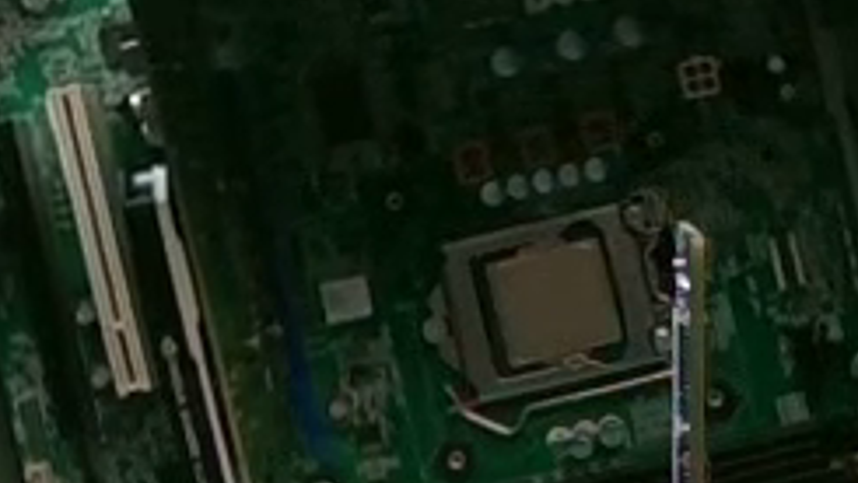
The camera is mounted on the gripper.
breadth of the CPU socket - 5.5 centimetres
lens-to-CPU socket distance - 38.6 centimetres
